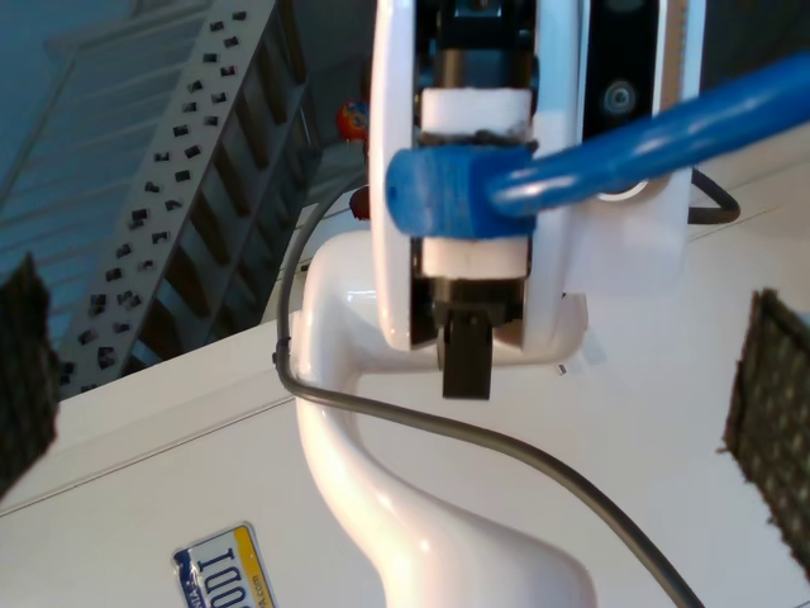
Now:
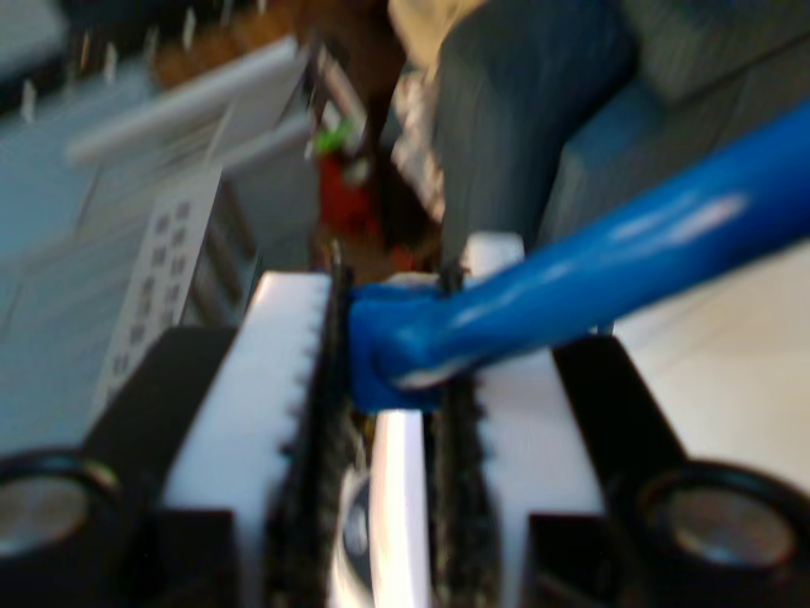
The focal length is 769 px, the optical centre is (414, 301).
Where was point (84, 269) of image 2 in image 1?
[138, 59]
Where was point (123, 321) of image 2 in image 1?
[171, 119]
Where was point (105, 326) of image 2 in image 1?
[153, 121]
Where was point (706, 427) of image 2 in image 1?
[733, 299]
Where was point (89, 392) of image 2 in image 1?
[132, 184]
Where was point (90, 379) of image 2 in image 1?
[134, 172]
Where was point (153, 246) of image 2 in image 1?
[209, 47]
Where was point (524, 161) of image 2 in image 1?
out of view
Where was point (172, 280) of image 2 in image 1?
[224, 86]
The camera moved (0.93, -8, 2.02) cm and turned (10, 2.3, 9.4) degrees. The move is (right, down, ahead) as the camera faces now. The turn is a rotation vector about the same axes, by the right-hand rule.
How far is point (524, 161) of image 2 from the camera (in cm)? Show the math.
Same point in image 1: out of view, so can't triangulate
Depth by eye ~ 97.9 cm
